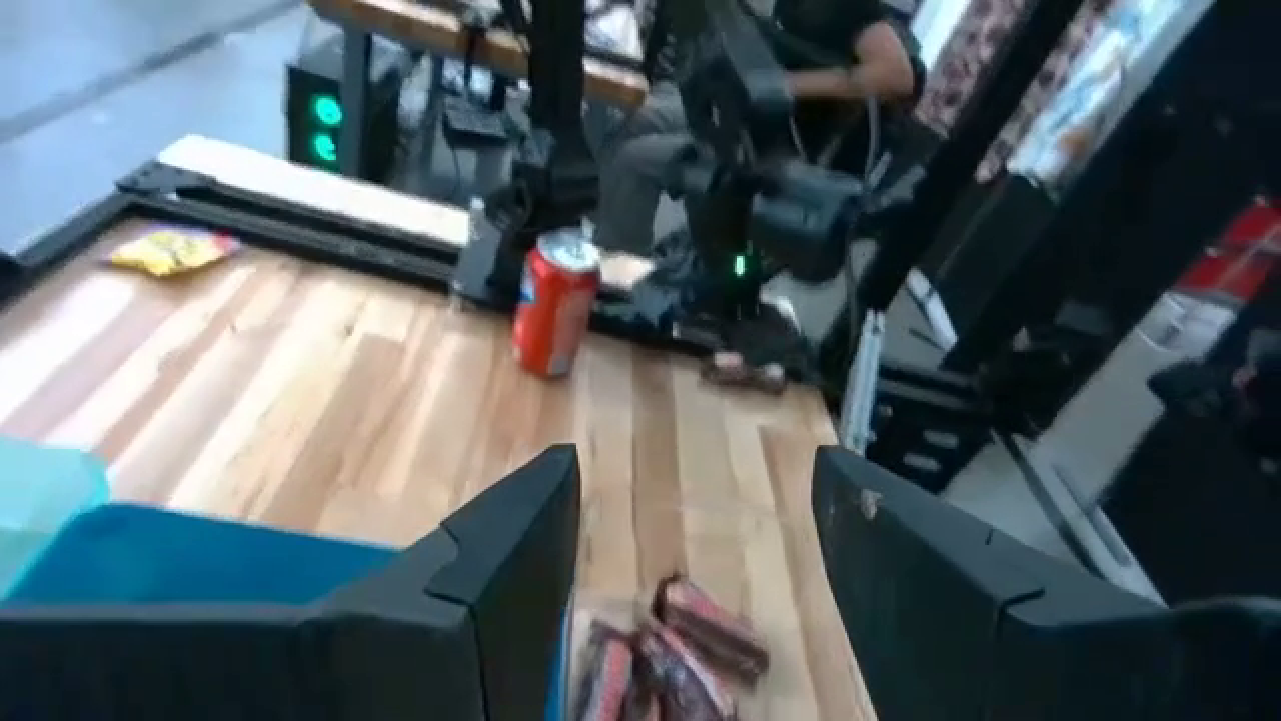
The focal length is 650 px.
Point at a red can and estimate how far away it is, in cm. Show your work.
Pixel: (563, 263)
Endpoints: (542, 375), (571, 230)
Size in pixels = √((571 − 542)² + (375 − 230)²) = 148 px
Real size ≈ 13.6 cm
Depth = focal length × real size / size in pixels = 650 × 13.6 / 148 = 59.7 cm
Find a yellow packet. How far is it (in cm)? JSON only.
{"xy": [171, 251], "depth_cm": 57.3}
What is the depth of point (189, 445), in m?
0.448
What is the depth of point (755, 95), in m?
0.445
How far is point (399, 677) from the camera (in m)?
0.043
